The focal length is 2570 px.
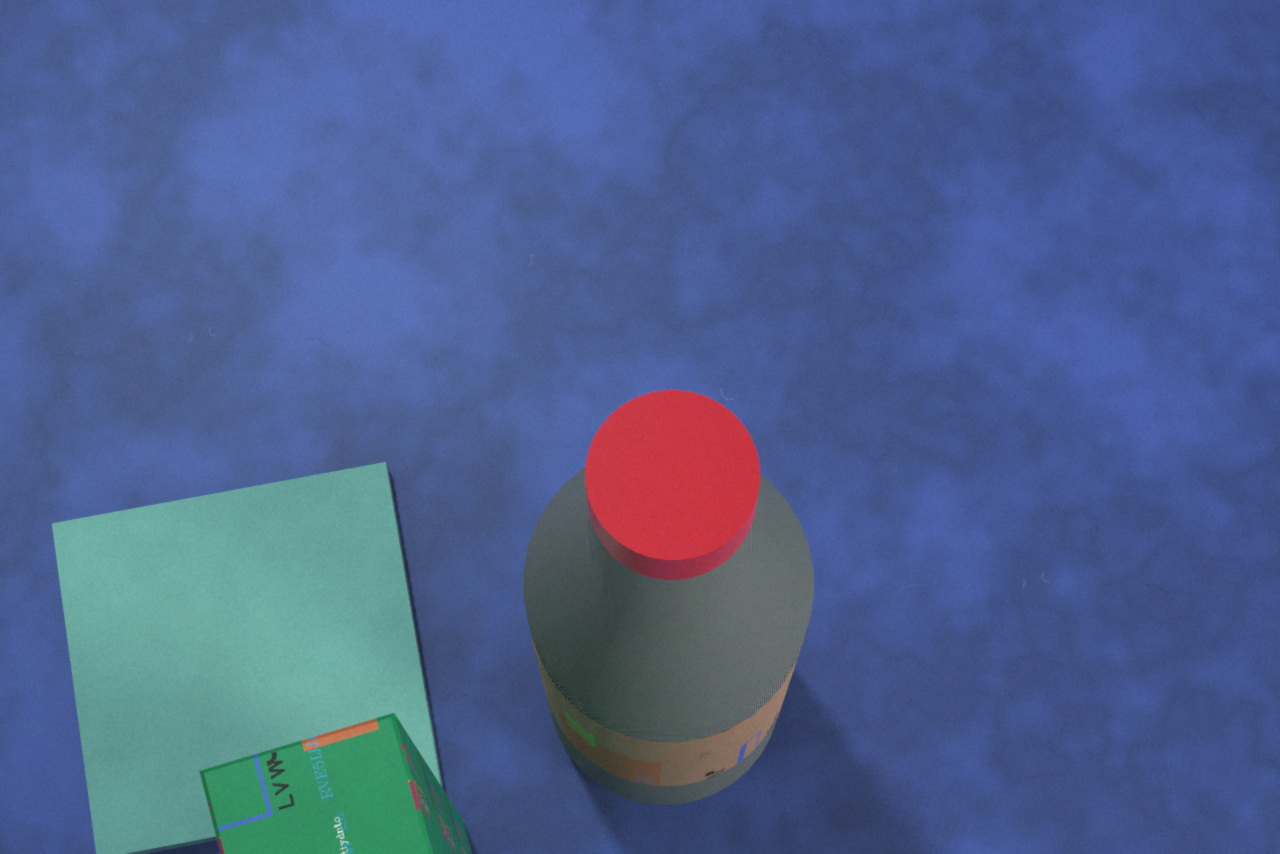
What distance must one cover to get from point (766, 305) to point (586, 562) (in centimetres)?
21.0

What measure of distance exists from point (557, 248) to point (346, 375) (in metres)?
0.07

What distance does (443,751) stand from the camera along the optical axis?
659mm

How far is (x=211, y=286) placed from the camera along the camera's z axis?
691 millimetres

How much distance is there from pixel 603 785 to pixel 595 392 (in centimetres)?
10.5

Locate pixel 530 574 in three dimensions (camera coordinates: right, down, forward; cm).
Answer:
(-2.2, 3.0, 52.5)

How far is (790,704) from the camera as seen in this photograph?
66.2 centimetres

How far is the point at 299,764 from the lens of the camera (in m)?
0.47

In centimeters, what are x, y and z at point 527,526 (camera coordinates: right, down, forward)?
(-2.9, 2.6, 67.4)

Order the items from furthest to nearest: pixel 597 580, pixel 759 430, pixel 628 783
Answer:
pixel 759 430, pixel 628 783, pixel 597 580

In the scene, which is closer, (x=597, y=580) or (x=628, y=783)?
(x=597, y=580)

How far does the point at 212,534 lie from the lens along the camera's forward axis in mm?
666

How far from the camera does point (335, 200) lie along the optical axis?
69.7cm

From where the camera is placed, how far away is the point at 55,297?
2.266 ft

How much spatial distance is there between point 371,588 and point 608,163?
13.4 cm

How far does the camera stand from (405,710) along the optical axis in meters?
0.65
